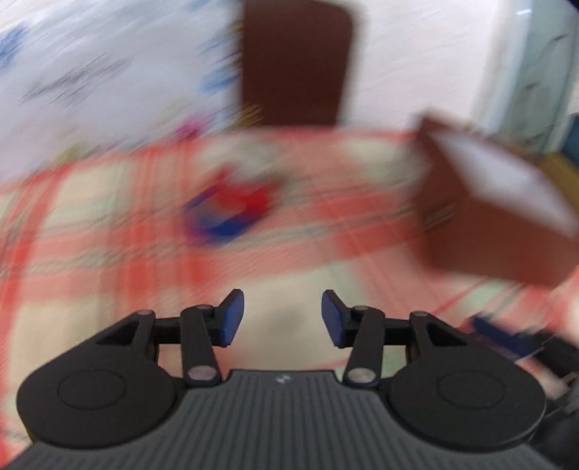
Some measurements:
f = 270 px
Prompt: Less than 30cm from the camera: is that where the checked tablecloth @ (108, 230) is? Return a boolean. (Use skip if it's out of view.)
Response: True

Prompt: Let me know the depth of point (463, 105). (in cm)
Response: About 53.1cm.

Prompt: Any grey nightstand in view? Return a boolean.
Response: False

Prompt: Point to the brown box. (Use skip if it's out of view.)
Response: (495, 217)

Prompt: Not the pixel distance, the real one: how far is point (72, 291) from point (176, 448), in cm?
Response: About 19.9cm.

